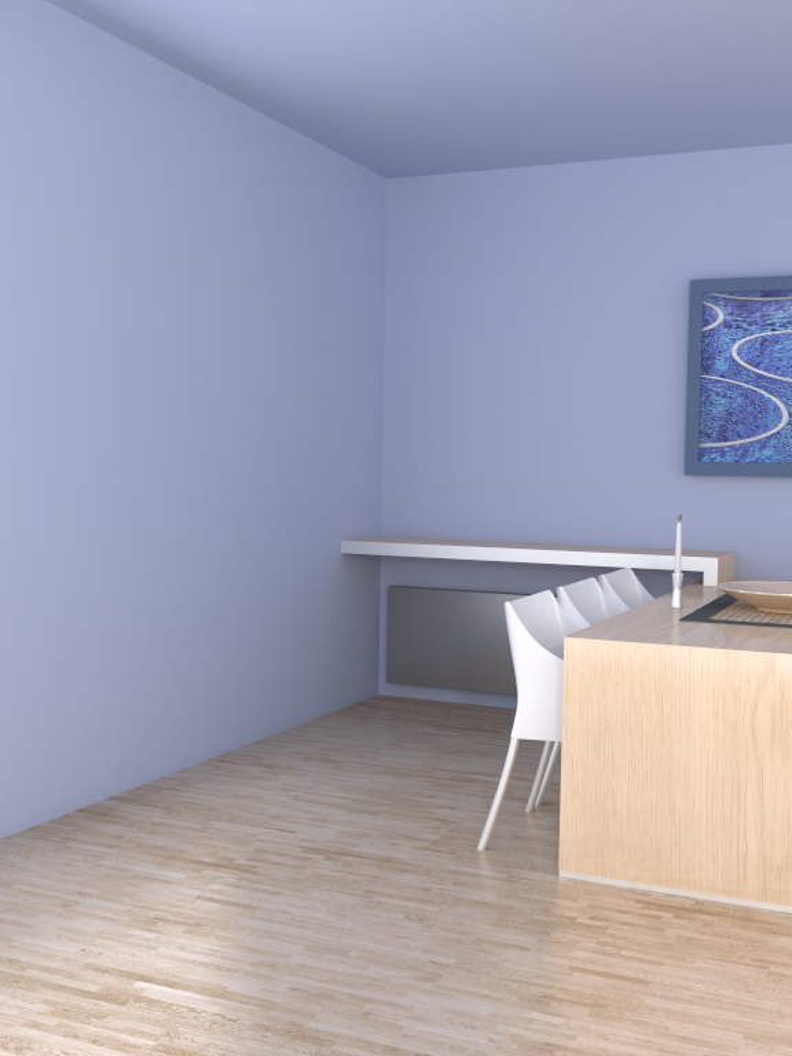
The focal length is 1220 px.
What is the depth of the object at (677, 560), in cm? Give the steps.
Edge pixels: (680, 514), (675, 608)
Physical span ≈ 34.1 cm
Apparent span = √((680 - 675)² + (608 - 514)²) = 94 px
Depth = focal length · physical span / apparent span = 1220 · 34.1 / 94 = 442.6 cm
